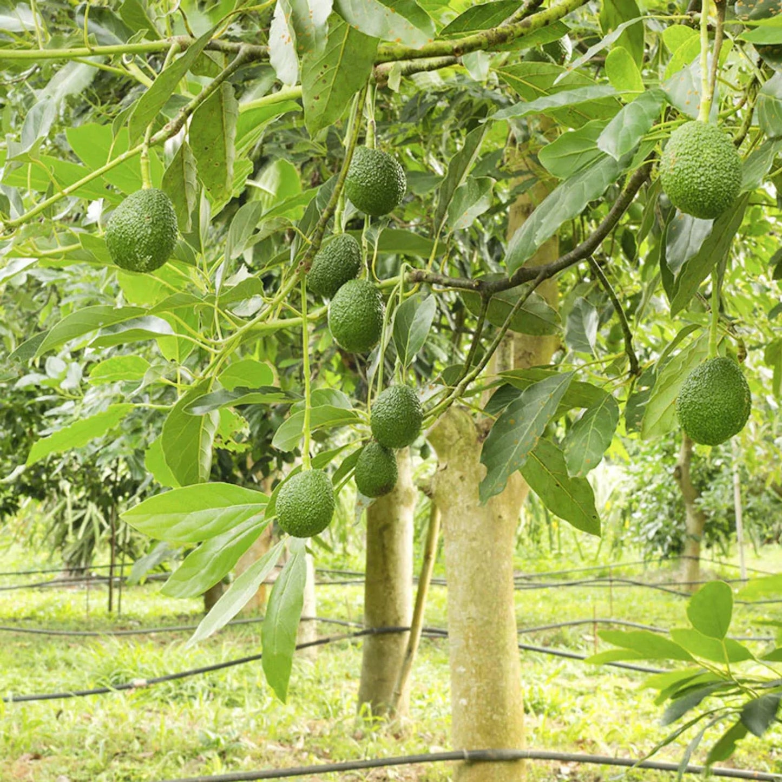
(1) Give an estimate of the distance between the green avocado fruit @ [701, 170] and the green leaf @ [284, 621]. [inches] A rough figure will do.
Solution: 26
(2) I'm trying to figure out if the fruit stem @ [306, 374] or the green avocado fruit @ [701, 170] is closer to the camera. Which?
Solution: green avocado fruit
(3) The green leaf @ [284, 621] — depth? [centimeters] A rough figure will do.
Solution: 145
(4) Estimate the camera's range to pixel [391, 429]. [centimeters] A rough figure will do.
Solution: 157
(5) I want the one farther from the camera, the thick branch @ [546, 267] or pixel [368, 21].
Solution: thick branch @ [546, 267]
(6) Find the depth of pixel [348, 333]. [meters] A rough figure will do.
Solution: 1.56
